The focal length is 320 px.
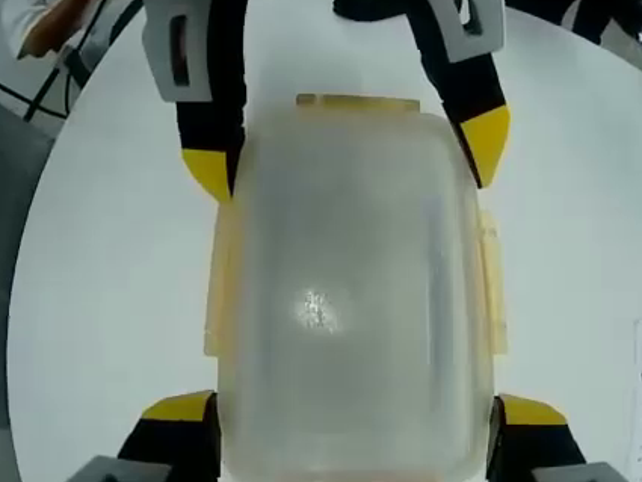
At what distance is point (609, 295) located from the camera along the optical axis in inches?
7.11

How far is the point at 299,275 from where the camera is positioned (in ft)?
0.508

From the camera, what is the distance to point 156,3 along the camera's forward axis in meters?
0.075

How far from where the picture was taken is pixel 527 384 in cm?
16.5

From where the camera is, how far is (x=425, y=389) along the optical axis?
0.133 meters

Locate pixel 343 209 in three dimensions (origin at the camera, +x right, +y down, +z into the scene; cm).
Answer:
(1.2, -1.6, 16.3)

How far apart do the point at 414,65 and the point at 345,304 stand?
0.234 m

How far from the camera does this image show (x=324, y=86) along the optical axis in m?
0.247

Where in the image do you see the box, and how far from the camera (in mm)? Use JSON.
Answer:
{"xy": [351, 310], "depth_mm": 150}

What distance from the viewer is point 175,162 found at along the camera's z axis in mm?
226

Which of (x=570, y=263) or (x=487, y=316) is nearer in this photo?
(x=487, y=316)

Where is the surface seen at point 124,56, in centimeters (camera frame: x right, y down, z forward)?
(-24.3, -22.0, 28.3)

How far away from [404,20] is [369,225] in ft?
0.909

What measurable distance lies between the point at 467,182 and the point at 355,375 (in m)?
0.118

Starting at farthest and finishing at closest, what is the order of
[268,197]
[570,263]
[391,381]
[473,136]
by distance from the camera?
[570,263] > [268,197] > [391,381] > [473,136]

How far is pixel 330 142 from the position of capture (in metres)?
0.166

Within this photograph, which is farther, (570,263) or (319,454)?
(570,263)

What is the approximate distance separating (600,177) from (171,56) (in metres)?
0.350
